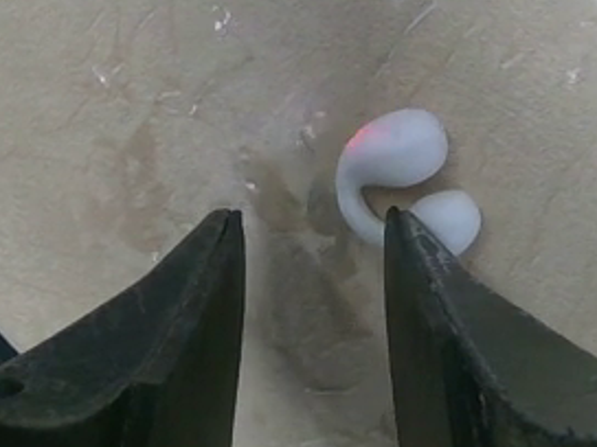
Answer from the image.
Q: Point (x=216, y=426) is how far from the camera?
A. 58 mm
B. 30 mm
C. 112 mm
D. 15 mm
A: C. 112 mm
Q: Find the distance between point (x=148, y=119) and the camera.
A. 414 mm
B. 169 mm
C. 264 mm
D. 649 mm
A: B. 169 mm
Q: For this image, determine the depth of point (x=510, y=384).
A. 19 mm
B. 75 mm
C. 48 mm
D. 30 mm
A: B. 75 mm
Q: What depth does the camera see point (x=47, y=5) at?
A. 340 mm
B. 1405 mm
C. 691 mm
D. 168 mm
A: D. 168 mm
